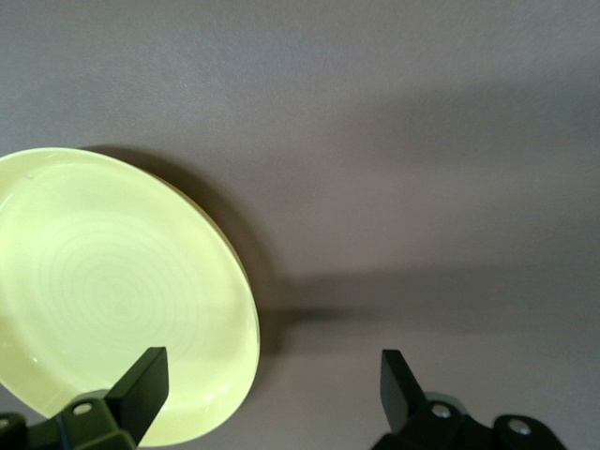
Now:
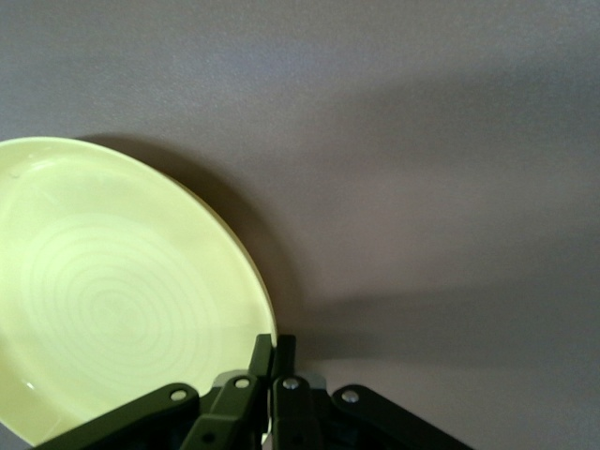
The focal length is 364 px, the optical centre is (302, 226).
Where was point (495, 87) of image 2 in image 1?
[438, 114]
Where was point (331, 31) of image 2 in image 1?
[306, 64]
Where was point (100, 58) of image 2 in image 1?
[107, 78]
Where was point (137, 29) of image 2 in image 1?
[141, 55]
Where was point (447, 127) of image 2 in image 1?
[400, 144]
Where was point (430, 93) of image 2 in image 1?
[387, 117]
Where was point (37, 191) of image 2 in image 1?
[46, 192]
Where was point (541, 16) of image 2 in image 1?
[471, 60]
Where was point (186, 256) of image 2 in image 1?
[180, 250]
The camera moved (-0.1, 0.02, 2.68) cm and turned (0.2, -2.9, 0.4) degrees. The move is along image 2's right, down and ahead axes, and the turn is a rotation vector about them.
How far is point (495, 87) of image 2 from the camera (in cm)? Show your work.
Same point in image 1: (438, 114)
Lens distortion: small
With the camera's turn undone = (438, 114) rotated by (-0.2, 2.9, -0.4) degrees = (458, 112)
Shift in x = 458 - 495 = -37 px
Pixels from centre = 458 - 302 = 156 px
Depth = (focal length * move right - pixels from centre * move ahead) / shift = (364 * (-0.1) - 156 * 2.68) / (-37) = (-36.4 - 418.08) / (-37) = -454.48 / (-37) = 12.3 cm
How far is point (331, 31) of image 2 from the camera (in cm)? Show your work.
Same point in image 1: (306, 64)
Lens distortion: small
With the camera's turn undone = (306, 64) rotated by (-0.2, 2.9, -0.4) degrees = (323, 65)
Shift in y = 65 - 31 = 34 px
Pixels from centre = 65 - 226 = -161 px
Depth = (focal length * move down - pixels from centre * move ahead) / shift = (364 * 0.02 - (-161) * 2.68) / 34 = (7.28 - (-431.48)) / 34 = 438.76 / 34 = 12.9 cm
